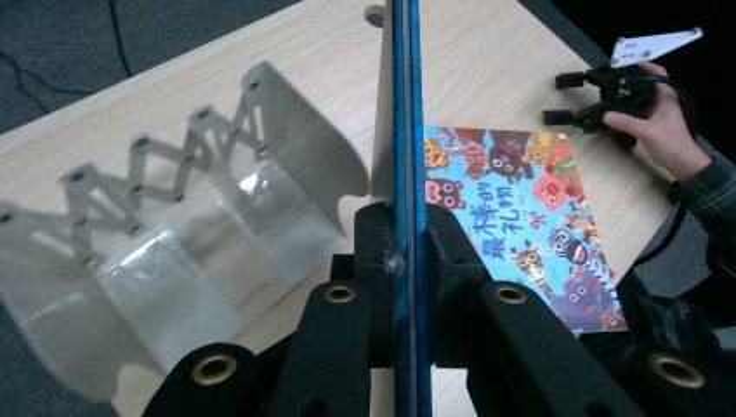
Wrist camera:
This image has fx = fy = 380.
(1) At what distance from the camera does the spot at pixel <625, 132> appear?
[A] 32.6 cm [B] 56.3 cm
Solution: B
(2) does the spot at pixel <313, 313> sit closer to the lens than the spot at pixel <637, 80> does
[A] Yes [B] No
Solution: A
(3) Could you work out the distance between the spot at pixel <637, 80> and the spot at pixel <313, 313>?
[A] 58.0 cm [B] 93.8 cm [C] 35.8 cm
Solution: A
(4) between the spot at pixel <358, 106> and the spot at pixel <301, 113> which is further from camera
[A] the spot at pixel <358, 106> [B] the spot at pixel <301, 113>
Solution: A
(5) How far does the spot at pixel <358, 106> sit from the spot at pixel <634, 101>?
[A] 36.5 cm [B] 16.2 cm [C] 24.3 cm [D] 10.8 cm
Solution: A
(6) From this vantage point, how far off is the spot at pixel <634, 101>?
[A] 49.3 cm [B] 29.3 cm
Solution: A
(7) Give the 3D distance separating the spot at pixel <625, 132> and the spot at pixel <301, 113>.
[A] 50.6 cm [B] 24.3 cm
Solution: A
